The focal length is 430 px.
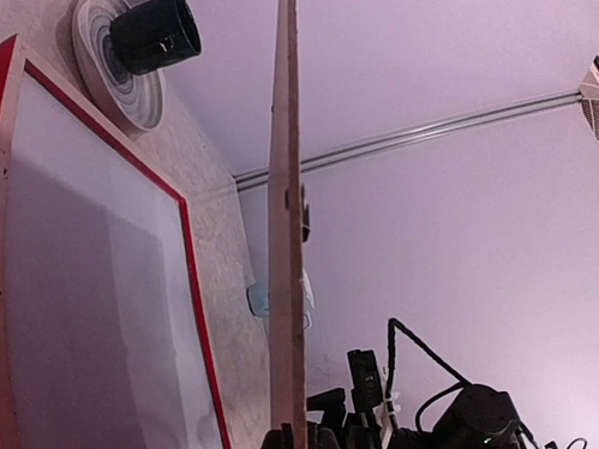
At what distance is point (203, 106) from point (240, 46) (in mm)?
155

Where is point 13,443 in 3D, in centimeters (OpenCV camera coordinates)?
(-14.5, 11.1, 16.1)

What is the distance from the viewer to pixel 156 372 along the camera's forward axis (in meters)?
0.362

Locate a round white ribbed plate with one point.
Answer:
[106, 67]

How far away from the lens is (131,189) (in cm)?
41.1

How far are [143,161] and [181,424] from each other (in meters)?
0.275

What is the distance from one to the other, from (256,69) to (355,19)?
0.185 metres

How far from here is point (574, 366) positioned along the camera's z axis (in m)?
0.783

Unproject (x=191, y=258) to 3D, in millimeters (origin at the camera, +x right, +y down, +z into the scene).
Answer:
(-135, 43, 518)

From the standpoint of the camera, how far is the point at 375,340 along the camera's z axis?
0.878m

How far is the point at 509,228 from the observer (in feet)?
2.967

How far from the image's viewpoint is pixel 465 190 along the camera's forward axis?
0.949 m

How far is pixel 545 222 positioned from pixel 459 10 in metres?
0.542

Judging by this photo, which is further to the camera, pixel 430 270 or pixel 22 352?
pixel 430 270

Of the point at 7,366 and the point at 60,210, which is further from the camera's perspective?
the point at 60,210

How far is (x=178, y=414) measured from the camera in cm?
37.4

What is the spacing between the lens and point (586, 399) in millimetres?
753

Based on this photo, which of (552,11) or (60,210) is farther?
(552,11)
